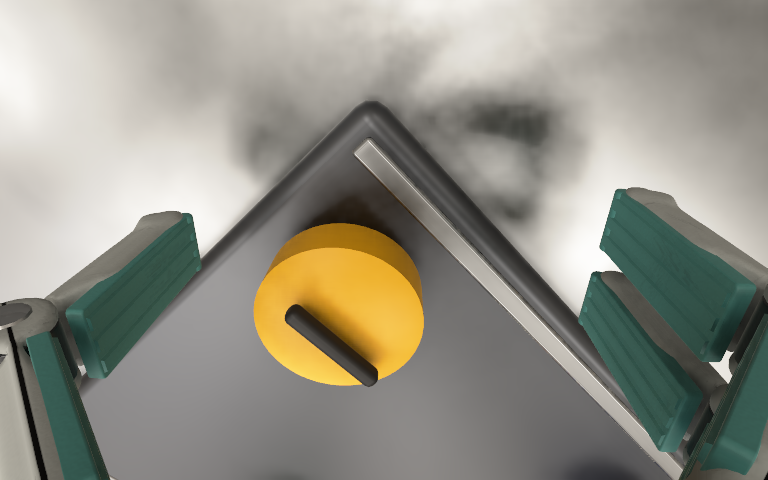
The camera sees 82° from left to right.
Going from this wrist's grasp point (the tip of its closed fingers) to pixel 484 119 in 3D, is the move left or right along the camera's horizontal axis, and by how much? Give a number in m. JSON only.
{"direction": "right", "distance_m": 0.029}

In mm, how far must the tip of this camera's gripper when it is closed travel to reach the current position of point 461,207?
30

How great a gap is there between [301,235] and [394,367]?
0.051 metres

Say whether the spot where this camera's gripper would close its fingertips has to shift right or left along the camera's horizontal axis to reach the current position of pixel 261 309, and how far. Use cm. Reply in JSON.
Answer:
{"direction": "left", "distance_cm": 4.0}

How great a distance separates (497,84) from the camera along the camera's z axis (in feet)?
0.456

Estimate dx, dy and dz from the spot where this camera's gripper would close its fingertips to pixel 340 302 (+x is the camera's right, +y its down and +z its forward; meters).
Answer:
(-0.015, 0.014, -0.005)

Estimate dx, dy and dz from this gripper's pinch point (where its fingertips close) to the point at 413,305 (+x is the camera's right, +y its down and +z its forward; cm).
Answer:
(0.6, 1.6, 0.1)

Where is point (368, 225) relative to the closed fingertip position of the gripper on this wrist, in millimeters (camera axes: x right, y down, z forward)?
(-8, -8, 17)

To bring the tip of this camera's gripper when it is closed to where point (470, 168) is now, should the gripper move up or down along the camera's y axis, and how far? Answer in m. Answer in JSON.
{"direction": "up", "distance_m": 0.028}

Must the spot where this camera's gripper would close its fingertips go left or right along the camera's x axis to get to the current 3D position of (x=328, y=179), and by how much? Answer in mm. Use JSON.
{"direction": "left", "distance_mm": 20}

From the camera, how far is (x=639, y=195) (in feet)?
0.369

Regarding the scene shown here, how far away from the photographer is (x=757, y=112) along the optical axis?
140 mm

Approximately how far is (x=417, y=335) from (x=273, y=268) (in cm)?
4.8

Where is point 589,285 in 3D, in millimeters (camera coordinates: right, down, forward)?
(61, 13, 132)

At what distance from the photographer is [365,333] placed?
13.0 cm

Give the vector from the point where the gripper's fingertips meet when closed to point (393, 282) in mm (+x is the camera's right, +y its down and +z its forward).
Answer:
(0, 9, -3)

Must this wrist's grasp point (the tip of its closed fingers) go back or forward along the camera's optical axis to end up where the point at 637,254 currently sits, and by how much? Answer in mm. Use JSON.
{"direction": "back", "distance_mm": 23}

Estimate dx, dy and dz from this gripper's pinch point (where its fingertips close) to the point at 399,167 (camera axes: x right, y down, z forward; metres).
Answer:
(0.002, -0.025, 0.006)

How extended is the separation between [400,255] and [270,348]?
51 mm

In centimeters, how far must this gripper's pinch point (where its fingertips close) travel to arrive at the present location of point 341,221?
2.6
